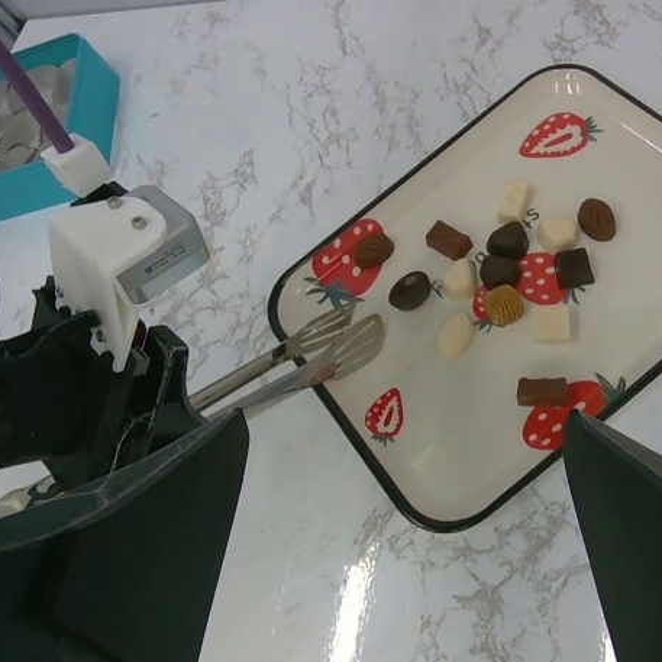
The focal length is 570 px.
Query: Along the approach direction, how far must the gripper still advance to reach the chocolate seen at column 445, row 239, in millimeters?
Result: 287 mm.
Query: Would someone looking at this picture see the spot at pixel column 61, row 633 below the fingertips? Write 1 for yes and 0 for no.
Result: 1.
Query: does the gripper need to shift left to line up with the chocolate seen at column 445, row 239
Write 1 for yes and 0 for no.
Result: 0
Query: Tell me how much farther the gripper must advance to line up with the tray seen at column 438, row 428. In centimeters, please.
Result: 14.9 cm.
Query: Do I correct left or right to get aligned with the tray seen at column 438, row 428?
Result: Right.
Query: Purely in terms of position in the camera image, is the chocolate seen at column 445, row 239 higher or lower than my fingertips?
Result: Higher.
